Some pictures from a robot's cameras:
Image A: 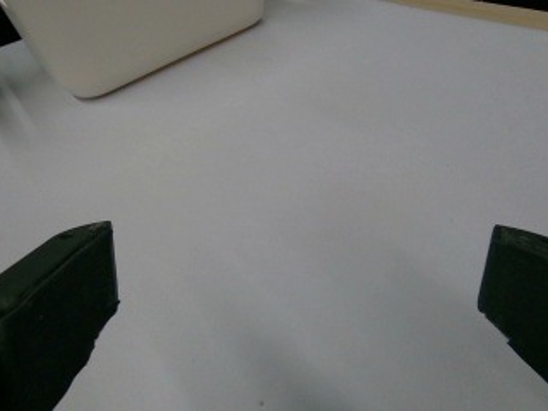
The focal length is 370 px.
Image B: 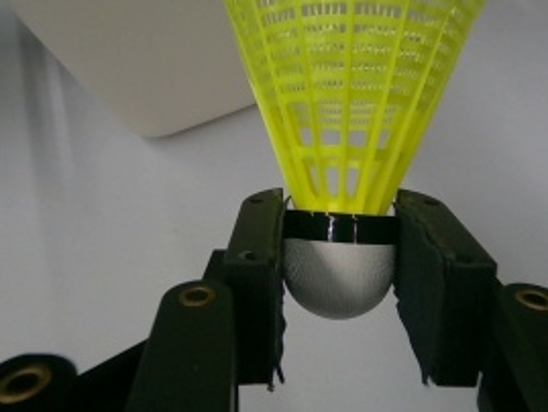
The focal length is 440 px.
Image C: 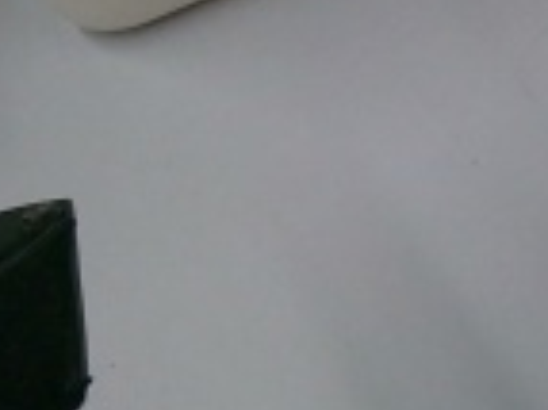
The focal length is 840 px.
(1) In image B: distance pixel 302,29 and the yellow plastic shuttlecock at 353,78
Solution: 1.2 centimetres.
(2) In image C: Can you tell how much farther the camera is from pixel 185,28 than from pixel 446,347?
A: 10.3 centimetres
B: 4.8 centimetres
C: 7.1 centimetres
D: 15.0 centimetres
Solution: A
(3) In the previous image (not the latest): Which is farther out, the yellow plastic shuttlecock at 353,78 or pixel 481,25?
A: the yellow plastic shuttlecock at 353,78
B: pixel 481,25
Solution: B
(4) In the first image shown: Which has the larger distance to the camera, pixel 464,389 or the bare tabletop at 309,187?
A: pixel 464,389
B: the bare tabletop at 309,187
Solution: B
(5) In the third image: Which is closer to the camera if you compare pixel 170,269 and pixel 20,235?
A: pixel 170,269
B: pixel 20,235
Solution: B
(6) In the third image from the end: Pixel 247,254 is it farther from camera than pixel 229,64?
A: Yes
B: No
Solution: B
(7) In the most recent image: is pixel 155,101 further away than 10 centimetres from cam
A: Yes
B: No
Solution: A
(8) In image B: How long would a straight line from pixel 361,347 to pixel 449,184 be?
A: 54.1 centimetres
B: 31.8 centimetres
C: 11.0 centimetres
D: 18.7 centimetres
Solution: C
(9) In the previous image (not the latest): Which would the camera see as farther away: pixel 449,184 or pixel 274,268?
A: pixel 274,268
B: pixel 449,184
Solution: B
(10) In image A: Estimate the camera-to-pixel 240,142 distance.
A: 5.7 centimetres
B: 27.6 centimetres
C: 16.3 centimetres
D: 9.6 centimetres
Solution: B
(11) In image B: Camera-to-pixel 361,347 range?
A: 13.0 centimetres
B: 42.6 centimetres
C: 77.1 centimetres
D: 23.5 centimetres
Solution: D
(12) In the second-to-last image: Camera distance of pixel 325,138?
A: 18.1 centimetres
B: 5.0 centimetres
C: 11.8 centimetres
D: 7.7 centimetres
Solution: D
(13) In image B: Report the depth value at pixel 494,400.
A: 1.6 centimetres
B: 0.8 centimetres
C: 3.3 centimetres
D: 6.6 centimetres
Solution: D
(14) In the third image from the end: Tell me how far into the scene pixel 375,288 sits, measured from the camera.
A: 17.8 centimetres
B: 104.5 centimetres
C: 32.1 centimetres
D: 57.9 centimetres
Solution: A
